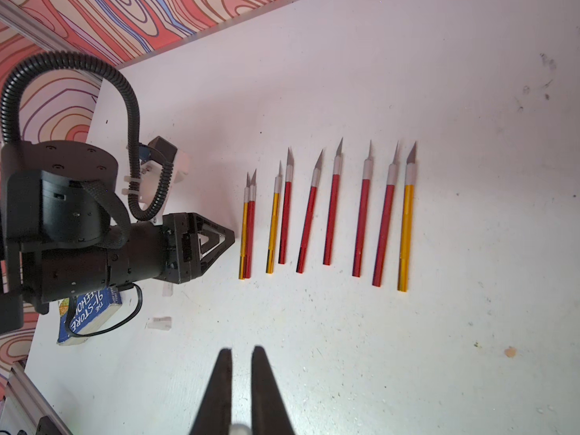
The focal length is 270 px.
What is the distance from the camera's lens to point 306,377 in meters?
0.289

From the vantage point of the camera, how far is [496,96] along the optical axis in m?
0.279

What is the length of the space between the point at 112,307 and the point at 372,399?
1.329 ft

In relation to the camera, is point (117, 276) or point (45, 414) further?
point (45, 414)

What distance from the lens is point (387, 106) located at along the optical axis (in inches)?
12.45

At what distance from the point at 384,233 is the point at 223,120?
0.290 meters

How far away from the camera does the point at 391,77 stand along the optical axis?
322 millimetres

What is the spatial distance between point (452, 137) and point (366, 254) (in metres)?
0.133

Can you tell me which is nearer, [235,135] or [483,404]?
[483,404]

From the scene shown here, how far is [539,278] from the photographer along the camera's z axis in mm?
242

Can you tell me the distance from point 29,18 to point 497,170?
898 millimetres

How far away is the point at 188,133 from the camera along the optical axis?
17.57 inches

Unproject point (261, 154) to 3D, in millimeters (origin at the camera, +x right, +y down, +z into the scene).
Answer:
(-43, -84, 372)

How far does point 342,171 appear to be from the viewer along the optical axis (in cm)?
32.1

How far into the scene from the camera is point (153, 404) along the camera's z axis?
0.358 m

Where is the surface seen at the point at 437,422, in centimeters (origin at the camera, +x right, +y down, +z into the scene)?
(11.7, 15.7, 24.5)

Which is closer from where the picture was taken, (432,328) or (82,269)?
(82,269)

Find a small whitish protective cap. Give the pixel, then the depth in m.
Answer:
(238, 433), 0.060 m
